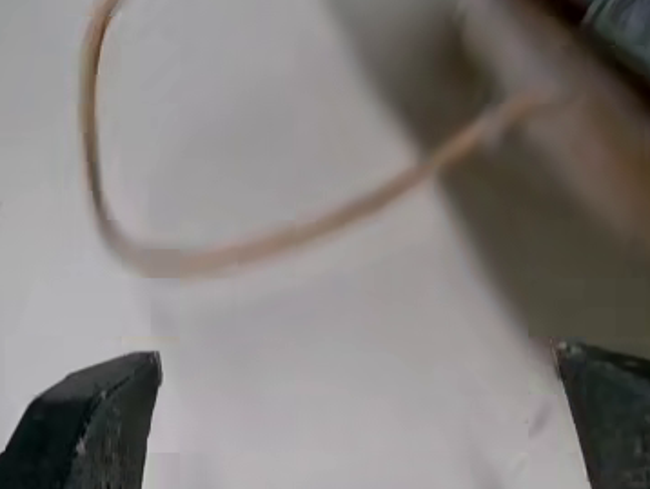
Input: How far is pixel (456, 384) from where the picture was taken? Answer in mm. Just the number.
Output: 180
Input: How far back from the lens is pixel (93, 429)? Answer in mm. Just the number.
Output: 71
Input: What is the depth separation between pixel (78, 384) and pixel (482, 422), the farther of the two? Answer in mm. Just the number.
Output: 95
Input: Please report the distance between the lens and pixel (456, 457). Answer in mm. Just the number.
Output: 169
